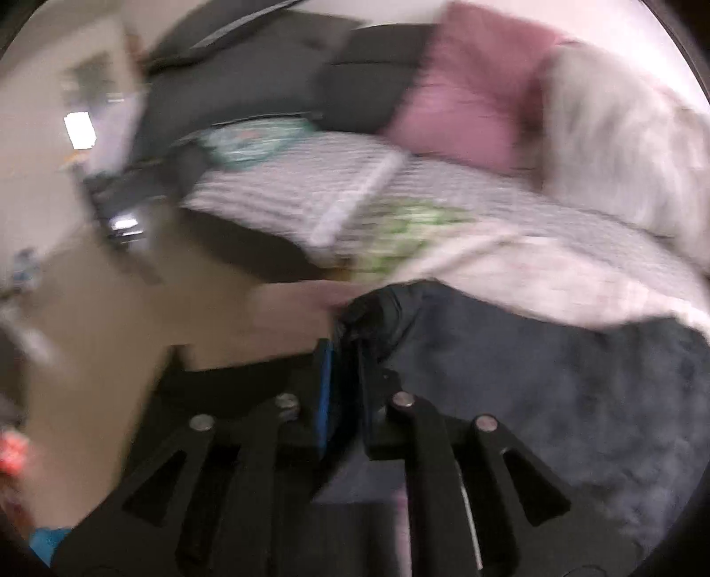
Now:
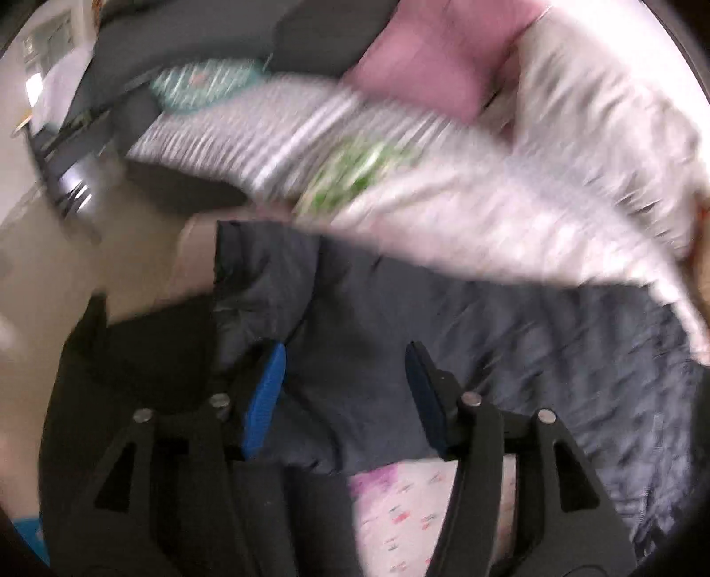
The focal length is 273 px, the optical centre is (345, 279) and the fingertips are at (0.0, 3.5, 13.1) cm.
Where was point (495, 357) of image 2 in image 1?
[546, 395]
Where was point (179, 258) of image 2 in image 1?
[253, 314]
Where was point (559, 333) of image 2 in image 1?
[608, 369]
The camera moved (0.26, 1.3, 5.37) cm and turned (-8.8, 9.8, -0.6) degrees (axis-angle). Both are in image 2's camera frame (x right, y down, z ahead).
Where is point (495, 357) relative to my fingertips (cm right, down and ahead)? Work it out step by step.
In image 1: (546, 395)
Lens distortion: too large to triangulate
Depth ~ 21.9 cm
Right of the camera ~ 13.9 cm
Down from the camera ~ 7.2 cm
From the fingertips = (right, down, depth) - fingertips = (13.9, 7.2, 21.9) - (0.0, 3.5, 13.1) = (13.9, 3.7, 8.8) cm
Is that point where the fingertips would close? no
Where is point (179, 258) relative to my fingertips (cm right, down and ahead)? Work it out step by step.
In image 1: (253, 314)
Lens distortion: too large to triangulate
Depth ~ 26.2 cm
Right of the camera ~ -18.3 cm
Down from the camera ~ -2.3 cm
From the fingertips = (right, down, depth) - fingertips = (-18.3, -2.3, 26.2) - (0.0, 3.5, 13.1) = (-18.3, -5.8, 13.1) cm
Is that point where the fingertips would close? no
